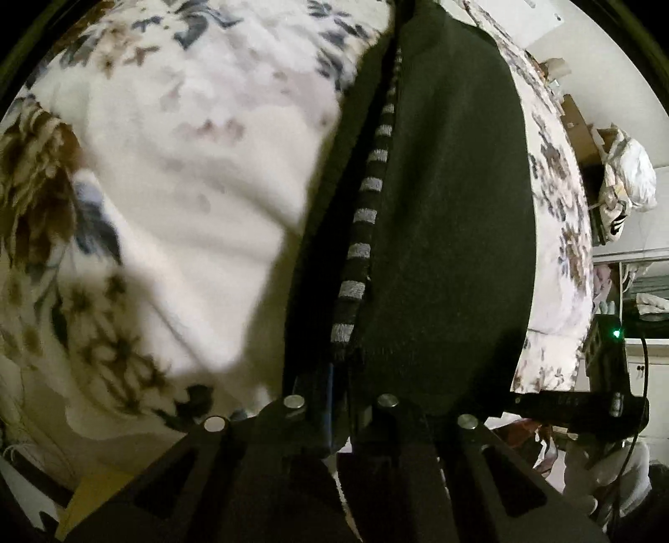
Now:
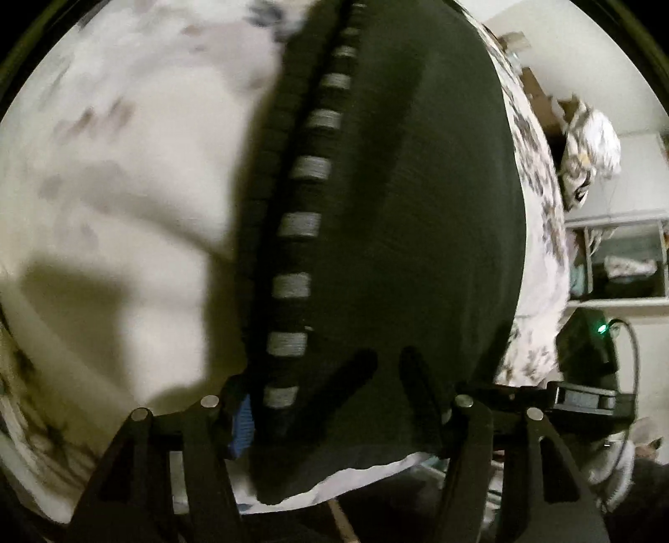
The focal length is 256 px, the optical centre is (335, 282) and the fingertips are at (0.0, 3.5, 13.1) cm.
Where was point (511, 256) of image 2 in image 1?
[518, 268]
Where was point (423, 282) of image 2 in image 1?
[444, 278]
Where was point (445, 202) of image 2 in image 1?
[467, 216]
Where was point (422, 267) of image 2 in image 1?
[444, 266]
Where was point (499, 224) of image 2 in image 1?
[509, 239]
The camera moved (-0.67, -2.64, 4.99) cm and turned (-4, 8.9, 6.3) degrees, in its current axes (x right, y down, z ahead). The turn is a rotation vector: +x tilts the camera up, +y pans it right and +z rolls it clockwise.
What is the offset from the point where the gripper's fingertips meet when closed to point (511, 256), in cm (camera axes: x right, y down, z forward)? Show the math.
Match in image 1: (518, 268)
Lens distortion: too large to triangulate
Estimated depth: about 18.9 cm
Right of the camera: about 15.7 cm
Down from the camera: about -2.3 cm
From the fingertips = (right, down, depth) - fingertips = (15.7, -2.3, 18.9) - (0.0, 3.5, 13.1) = (15.7, -5.8, 5.8) cm
Is that point where the fingertips would close? no
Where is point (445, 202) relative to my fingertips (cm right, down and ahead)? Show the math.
Match in image 1: (467, 216)
Lens distortion: too large to triangulate
Estimated depth: about 13.1 cm
Right of the camera: about 6.2 cm
Down from the camera: about -4.6 cm
From the fingertips = (right, down, depth) - fingertips = (6.2, -4.6, 13.1) - (0.0, 3.5, 13.1) = (6.2, -8.1, 0.0) cm
Is that point where the fingertips would close? no
